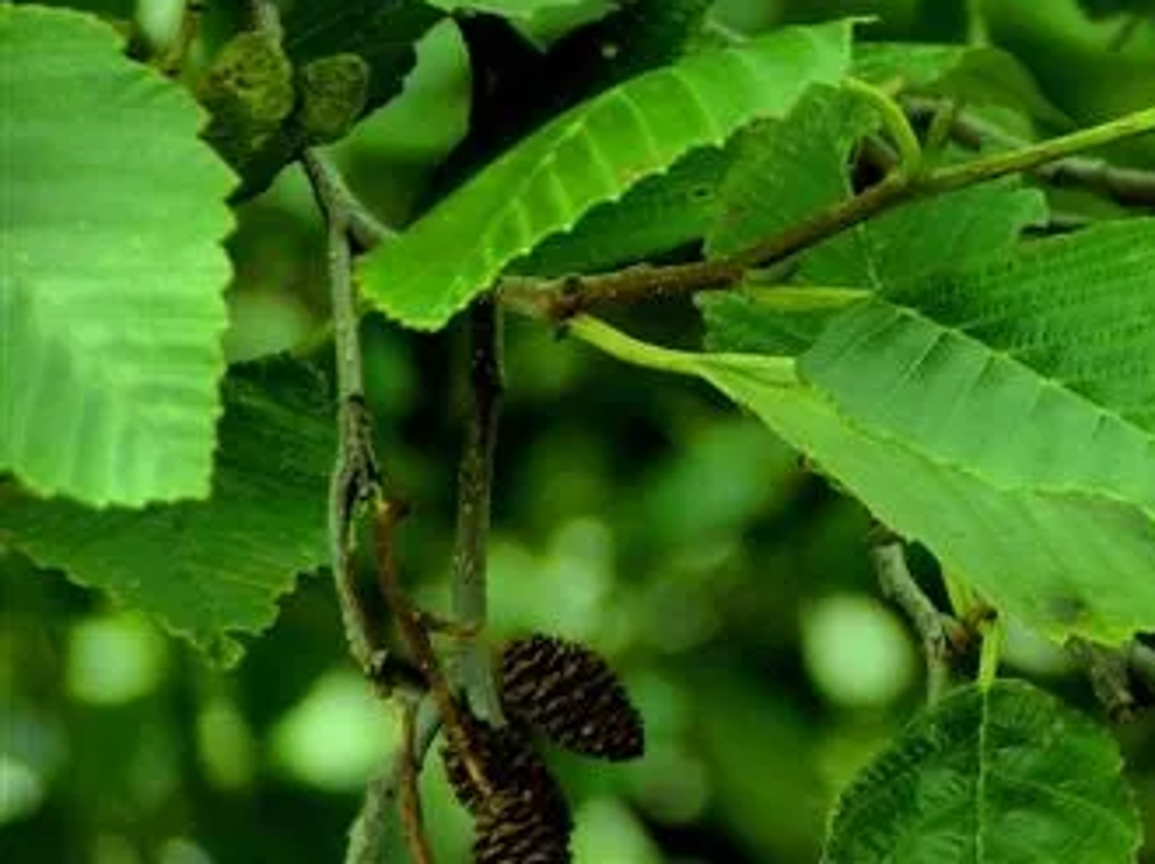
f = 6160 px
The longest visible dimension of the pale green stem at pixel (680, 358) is 2 cm.
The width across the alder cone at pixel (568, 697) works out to 1 cm.
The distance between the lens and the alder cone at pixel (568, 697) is 61 cm.
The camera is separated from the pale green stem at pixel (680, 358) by 57 cm.
